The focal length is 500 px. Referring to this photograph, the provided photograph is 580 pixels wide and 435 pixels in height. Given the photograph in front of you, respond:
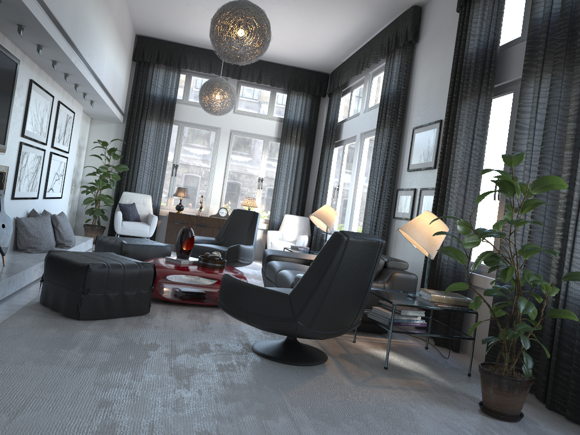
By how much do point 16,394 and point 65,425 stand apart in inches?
14.1

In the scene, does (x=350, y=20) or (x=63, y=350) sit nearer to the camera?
(x=63, y=350)

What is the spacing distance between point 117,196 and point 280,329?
5.81 metres

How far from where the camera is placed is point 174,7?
657 cm

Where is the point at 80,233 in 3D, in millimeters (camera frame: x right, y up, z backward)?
(-3279, -559, -7864)

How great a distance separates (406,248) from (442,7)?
8.03ft

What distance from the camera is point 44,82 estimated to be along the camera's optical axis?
491 centimetres

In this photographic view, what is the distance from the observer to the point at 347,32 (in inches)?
258

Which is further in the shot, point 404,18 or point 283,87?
point 283,87

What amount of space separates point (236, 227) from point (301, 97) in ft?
10.6

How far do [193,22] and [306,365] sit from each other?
5563mm

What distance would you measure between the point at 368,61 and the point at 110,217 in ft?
15.1

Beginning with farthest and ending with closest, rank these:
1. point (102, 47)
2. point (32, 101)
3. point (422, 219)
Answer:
point (102, 47) > point (32, 101) > point (422, 219)

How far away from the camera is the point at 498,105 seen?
3.97 metres

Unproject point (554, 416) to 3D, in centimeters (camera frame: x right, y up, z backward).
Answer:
(141, -117, -268)

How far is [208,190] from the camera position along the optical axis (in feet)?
27.1

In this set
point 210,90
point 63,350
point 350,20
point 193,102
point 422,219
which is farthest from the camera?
point 193,102

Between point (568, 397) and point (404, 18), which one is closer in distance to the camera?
point (568, 397)

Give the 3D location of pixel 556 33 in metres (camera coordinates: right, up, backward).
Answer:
(1.71, 1.06, -3.23)

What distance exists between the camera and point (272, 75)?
8.32 meters

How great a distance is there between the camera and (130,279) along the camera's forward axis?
3.43 m

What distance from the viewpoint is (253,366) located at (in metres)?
2.76

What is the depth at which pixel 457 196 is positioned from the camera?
156 inches
